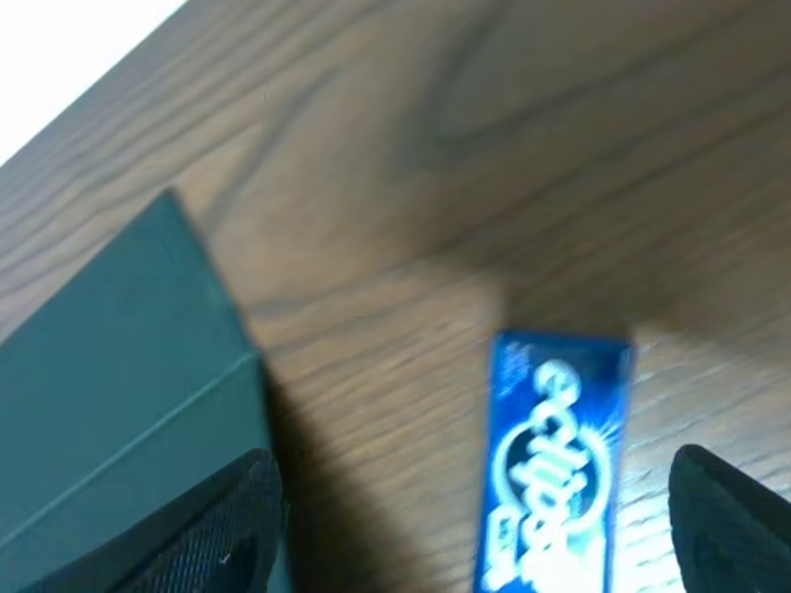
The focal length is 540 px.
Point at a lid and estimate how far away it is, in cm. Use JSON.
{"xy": [94, 410], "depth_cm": 22.7}
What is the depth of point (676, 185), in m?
0.16
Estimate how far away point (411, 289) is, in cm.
18.2
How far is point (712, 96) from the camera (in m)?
0.15
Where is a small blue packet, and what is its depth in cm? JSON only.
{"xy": [554, 462], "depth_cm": 14.3}
